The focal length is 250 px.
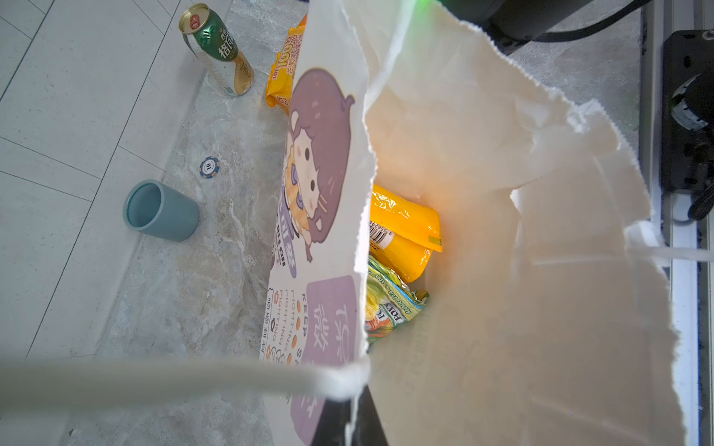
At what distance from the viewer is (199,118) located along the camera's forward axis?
497 mm

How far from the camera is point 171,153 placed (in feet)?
1.694

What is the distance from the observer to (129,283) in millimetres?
438

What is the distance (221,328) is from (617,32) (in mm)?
694

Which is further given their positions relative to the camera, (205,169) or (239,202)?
(205,169)

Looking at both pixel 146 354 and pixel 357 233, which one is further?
pixel 146 354

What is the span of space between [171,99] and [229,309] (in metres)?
0.420

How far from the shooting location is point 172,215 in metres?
0.386

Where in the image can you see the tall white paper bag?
[463, 154]

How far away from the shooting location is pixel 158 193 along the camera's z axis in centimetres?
40.3

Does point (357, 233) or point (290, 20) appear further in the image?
point (290, 20)

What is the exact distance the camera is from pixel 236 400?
13.53 inches

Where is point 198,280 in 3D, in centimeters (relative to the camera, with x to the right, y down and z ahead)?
(-24.1, 6.9, 40.6)

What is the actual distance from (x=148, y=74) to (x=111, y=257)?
32.0 cm

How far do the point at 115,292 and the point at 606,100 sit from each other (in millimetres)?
808

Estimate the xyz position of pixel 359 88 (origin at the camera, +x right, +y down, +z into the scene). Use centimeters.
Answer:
(0.4, -4.6, 8.3)

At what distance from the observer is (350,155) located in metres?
0.089

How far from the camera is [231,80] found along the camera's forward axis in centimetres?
45.2
